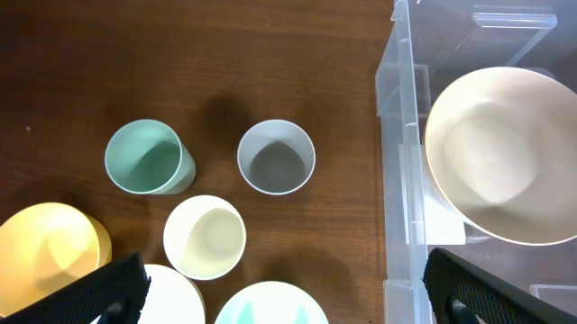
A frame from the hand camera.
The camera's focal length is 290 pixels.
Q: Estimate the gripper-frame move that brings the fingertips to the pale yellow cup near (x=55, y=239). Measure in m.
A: left: 0.279, down: 0.163 and forward: 0.199
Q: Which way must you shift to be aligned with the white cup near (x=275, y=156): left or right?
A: left
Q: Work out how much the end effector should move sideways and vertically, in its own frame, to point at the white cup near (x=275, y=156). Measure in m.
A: left: 0.017 and down: 0.085
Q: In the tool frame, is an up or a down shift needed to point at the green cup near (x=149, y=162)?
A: down
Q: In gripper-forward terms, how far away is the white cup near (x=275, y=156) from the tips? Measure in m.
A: 0.269
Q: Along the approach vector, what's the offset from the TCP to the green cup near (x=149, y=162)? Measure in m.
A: 0.251
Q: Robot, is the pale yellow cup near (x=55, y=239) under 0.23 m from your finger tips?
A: Nope
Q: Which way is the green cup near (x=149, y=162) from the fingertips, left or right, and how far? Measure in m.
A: left: 0.172
